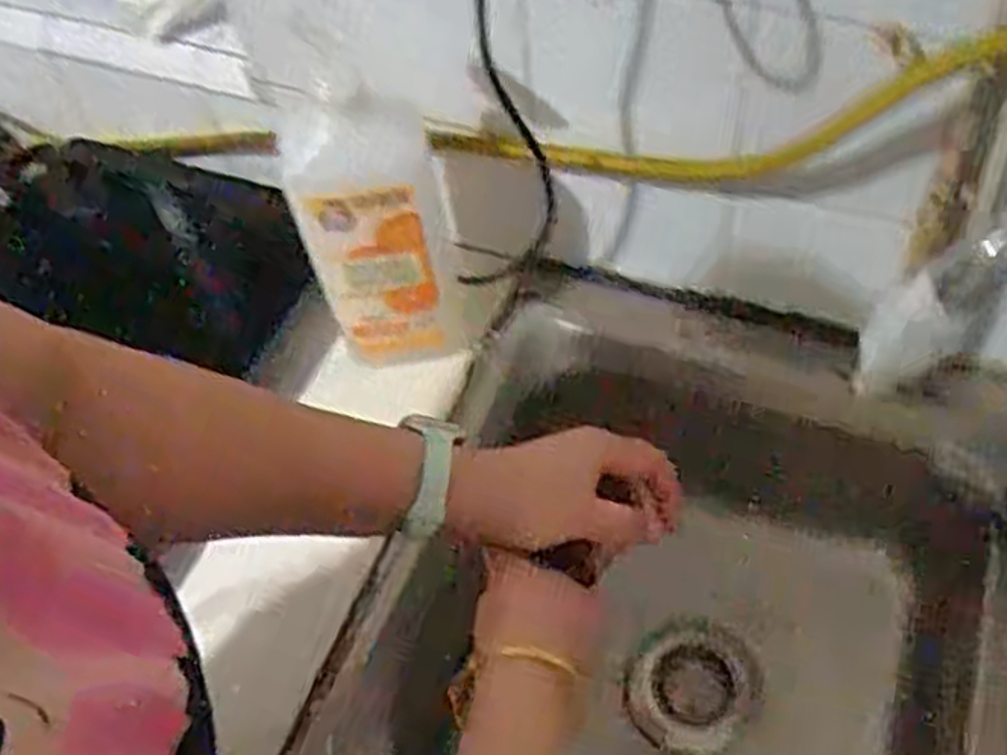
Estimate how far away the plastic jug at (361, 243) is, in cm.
72.7
